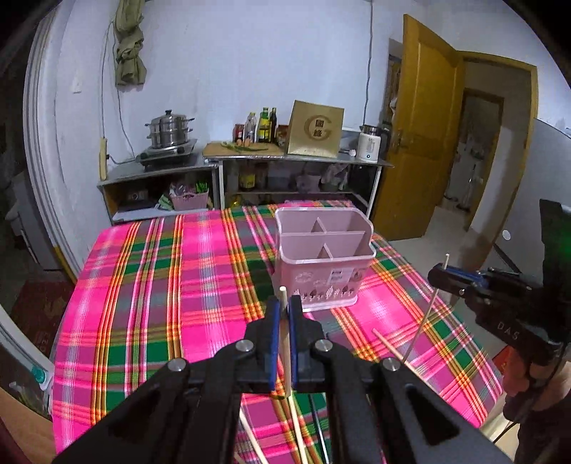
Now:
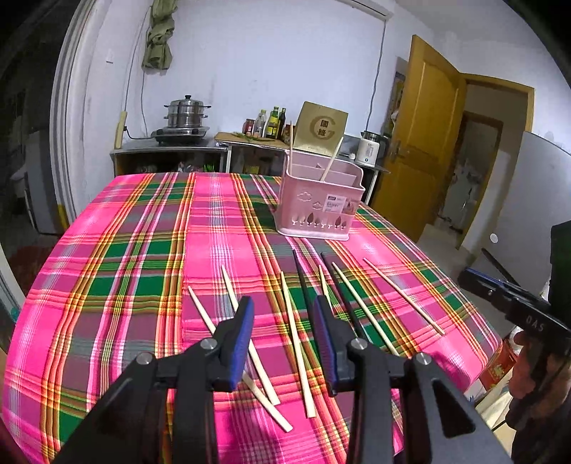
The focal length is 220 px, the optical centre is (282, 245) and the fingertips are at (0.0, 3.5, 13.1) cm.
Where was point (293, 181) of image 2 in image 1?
[290, 266]
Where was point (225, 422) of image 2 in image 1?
out of view
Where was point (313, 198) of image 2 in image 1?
[315, 277]
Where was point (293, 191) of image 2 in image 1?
[291, 274]
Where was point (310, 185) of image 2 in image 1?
[309, 266]
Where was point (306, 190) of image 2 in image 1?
[305, 270]
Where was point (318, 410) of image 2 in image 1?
out of view
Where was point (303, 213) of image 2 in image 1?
[305, 291]
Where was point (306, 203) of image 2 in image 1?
[306, 283]
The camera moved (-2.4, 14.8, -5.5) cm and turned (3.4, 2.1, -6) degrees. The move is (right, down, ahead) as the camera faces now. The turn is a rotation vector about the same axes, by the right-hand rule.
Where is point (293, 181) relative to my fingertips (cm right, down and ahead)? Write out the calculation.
Match in image 1: (290, 266)
Lens distortion: small
With the camera's turn undone = (290, 266) rotated by (-3.4, -2.1, 6) degrees = (279, 280)
Disparity in y = 280 − 181 = 99 px
Pixels from centre = 280 − 245 = 35 px
Depth = (focal length × move down − pixels from centre × move ahead) ÷ disparity = (220 × 14.8 − 35 × (-5.5)) ÷ 99 = (3256 − (-192.5)) ÷ 99 = 3448.5 ÷ 99 = 34.8 cm
Right of the camera ≈ 1.9 cm
Down from the camera ≈ -10.3 cm
Offset = (right, down, depth) − fingertips = (1.9, -10.3, 34.8) − (0.0, 3.5, 13.1) = (1.9, -13.8, 21.7) cm
Between the fingers? no
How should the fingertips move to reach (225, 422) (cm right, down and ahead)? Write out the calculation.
Match in image 1: out of view, so can't triangulate
Estimated depth ≈ 13.1 cm
Right of the camera ≈ -4.7 cm
Down from the camera ≈ 14.5 cm
Offset = (right, down, depth) − fingertips = (-4.7, 14.5, 13.1) − (0.0, 3.5, 13.1) = (-4.7, 11.0, 0.0) cm
Between the fingers? no
